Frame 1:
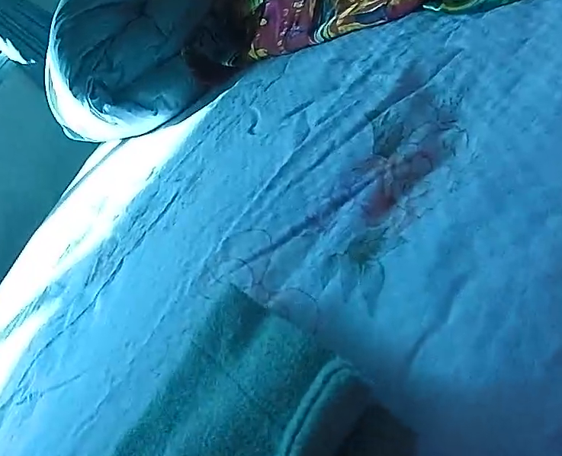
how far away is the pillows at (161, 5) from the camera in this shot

73.1 cm.

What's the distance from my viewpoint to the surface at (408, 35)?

38.2 cm.

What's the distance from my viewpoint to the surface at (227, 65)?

67.5 cm.

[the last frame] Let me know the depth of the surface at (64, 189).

174.1 cm.

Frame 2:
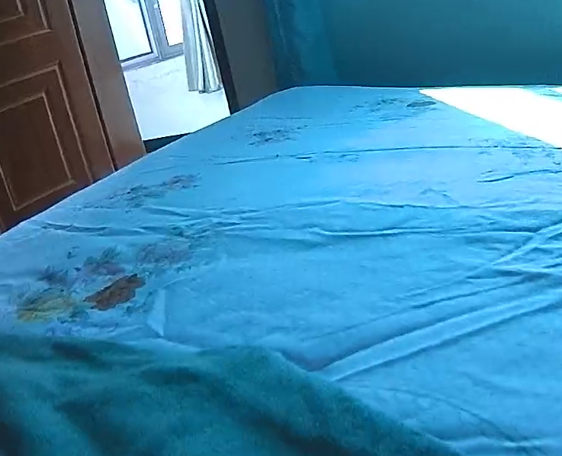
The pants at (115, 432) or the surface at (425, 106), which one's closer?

The pants at (115, 432).

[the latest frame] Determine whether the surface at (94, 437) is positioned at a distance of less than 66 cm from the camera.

Yes.

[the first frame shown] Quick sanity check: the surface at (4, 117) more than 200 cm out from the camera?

No.

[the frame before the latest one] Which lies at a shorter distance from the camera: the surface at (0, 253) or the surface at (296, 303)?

The surface at (296, 303).

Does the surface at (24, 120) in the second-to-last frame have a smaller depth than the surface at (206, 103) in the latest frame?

Yes.

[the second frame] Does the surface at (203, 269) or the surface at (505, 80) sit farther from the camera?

The surface at (505, 80).

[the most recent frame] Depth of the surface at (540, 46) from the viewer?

144.5 cm.

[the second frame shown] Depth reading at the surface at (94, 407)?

30.3 cm.

